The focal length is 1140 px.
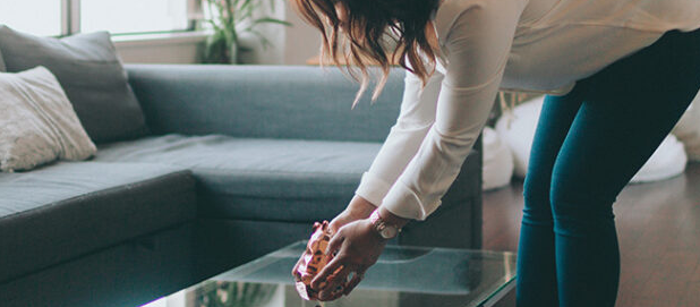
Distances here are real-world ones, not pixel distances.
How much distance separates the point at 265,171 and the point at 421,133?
126 centimetres

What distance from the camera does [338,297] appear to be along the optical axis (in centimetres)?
177

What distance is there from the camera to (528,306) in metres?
1.89

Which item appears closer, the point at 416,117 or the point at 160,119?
the point at 416,117

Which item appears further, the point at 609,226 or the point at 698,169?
the point at 698,169

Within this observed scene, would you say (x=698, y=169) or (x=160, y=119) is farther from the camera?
(x=698, y=169)

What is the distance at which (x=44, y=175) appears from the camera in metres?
2.89

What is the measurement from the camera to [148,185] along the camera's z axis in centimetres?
286

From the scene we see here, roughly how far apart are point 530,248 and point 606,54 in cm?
37

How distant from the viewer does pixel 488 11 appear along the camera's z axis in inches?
59.0

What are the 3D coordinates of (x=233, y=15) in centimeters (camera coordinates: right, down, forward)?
(-56, -67, 545)

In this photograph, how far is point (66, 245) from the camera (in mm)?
2524

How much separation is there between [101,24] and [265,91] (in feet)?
4.56

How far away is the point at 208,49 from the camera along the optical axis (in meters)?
5.35

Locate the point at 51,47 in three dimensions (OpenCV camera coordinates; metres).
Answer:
(-0.95, -0.34, 3.60)

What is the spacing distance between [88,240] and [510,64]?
1290 mm

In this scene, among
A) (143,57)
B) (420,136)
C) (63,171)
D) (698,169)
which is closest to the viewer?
(420,136)

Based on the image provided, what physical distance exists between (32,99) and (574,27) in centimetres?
194

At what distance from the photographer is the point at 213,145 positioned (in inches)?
140

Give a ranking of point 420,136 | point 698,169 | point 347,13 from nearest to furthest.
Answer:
point 347,13, point 420,136, point 698,169

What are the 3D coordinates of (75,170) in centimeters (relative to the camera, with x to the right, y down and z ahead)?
(-72, 4, 295)

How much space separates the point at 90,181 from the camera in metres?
2.76

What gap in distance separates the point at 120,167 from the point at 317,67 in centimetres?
121
